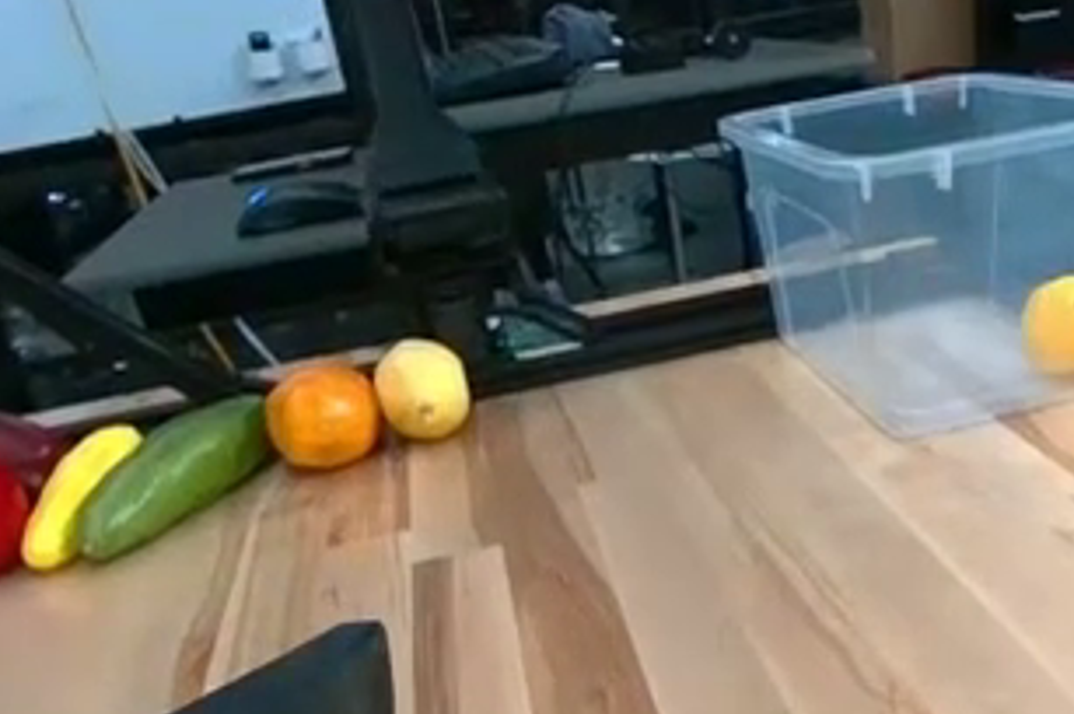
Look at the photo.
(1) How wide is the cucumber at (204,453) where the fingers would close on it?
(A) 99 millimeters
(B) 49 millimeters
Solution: B
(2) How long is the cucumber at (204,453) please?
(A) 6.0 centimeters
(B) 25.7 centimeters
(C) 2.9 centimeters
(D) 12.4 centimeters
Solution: D
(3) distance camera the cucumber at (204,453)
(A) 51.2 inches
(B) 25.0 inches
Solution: B
